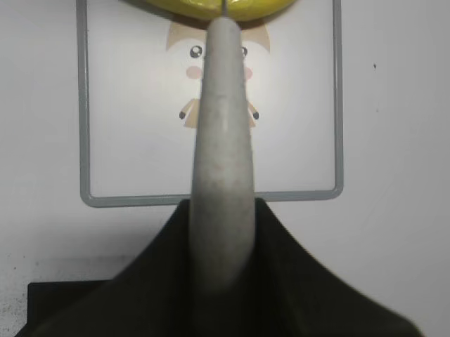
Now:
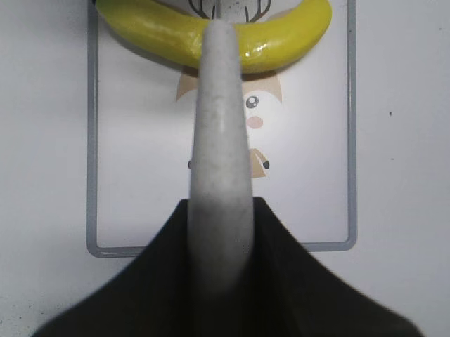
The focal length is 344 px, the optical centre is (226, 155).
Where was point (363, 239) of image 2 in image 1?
[348, 186]
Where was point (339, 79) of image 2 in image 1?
[326, 30]
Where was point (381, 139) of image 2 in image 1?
[366, 90]
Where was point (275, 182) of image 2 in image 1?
[265, 132]
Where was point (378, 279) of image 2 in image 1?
[362, 225]
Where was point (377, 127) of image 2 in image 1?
[362, 78]
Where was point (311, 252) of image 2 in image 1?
[299, 199]
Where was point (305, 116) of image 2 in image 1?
[293, 67]
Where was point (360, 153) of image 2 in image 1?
[346, 104]
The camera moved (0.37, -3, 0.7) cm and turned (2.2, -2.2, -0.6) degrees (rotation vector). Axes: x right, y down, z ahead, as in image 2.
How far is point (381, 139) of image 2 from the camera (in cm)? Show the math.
In image 1: (366, 90)
Lens distortion: small
Corrected for the turn = (366, 90) rotated by (-2.2, 2.2, 0.6) degrees = (381, 104)
Disparity in y = 104 - 139 = -35 px
Pixels from centre = 104 - 155 = -51 px
Depth = (focal length × move down - pixels from centre × move ahead) / disparity = (344 × (-3) - (-51) × 0.7) / (-35) = (-1032 - (-35.7)) / (-35) = -996.3 / (-35) = 28.5 cm
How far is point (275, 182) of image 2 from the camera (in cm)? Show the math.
In image 1: (265, 132)
Lens distortion: small
Corrected for the turn = (265, 132) rotated by (-2.2, 2.2, 0.6) degrees = (279, 146)
Disparity in y = 146 - 182 = -36 px
Pixels from centre = 146 - 155 = -9 px
Depth = (focal length × move down - pixels from centre × move ahead) / disparity = (344 × (-3) - (-9) × 0.7) / (-36) = (-1032 - (-6.3)) / (-36) = -1025.7 / (-36) = 28.5 cm
